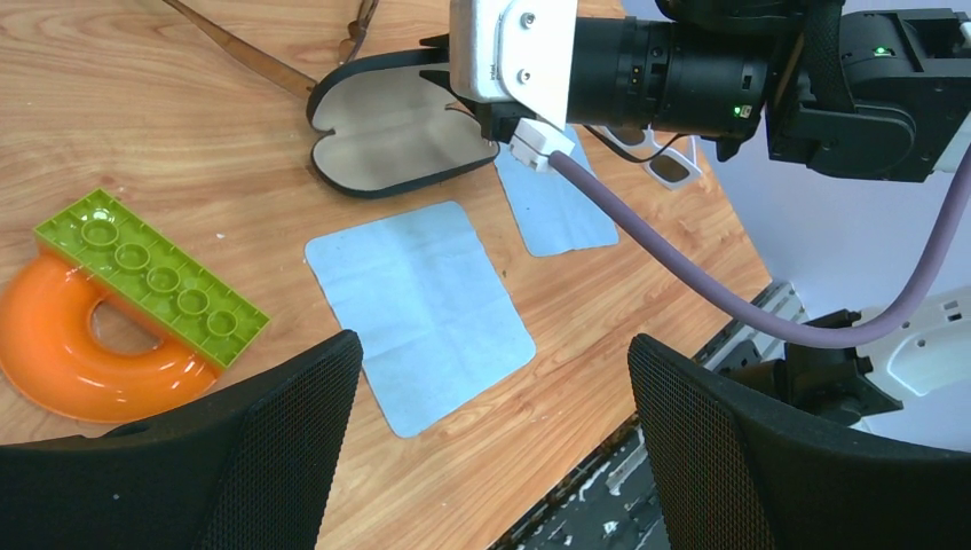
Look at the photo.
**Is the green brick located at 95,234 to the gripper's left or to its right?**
Left.

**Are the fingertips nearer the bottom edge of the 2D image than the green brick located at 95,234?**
Yes.

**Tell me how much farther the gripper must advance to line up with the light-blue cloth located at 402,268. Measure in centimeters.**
14.3 cm.

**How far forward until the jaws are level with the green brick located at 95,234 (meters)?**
0.072 m.

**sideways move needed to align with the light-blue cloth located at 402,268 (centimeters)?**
Left: 6.5 cm.

